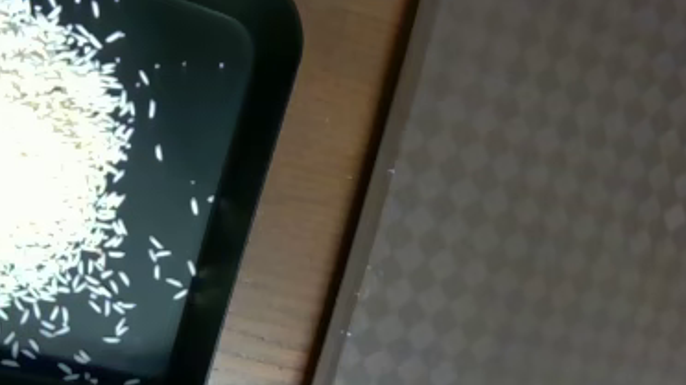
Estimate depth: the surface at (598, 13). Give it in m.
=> ~0.305 m.
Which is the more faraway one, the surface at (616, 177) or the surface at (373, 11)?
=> The surface at (616, 177).
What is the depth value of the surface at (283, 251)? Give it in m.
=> ~0.266 m.
